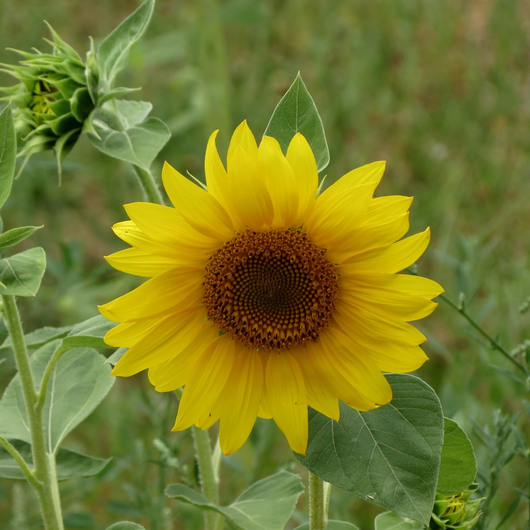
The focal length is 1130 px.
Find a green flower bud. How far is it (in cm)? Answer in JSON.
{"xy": [51, 98], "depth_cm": 55.5}
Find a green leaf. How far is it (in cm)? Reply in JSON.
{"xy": [382, 449], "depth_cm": 48.8}
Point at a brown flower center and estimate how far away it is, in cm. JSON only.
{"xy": [270, 288], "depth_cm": 53.5}
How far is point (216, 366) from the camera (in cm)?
51.3
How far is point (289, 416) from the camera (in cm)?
48.9
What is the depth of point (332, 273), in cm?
51.4
